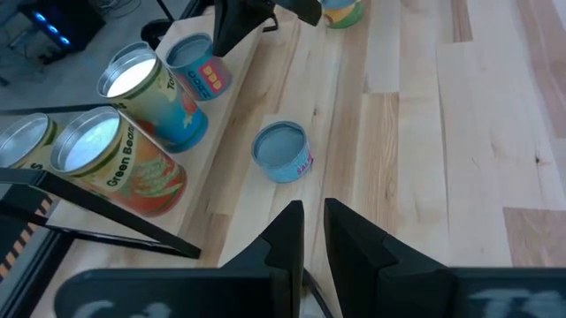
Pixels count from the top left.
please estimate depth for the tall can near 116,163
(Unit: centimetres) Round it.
24 cm
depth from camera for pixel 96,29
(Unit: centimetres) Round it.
270 cm
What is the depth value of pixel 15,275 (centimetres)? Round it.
35 cm
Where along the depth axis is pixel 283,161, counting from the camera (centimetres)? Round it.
32 cm
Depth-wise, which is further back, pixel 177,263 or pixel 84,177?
pixel 177,263
